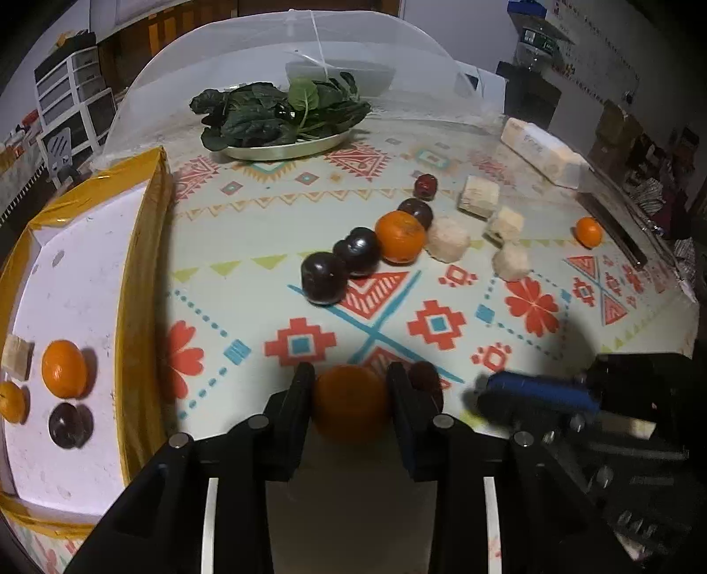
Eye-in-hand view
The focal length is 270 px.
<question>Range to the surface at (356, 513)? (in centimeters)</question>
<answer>9.3 cm</answer>
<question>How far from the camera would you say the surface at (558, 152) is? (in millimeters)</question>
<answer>269 mm</answer>
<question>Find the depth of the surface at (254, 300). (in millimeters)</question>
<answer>152 mm</answer>
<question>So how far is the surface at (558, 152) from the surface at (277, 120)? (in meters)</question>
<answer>0.386 m</answer>
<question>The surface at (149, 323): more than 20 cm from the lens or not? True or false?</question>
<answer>false</answer>
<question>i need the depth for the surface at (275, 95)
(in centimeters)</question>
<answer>21.7 cm</answer>
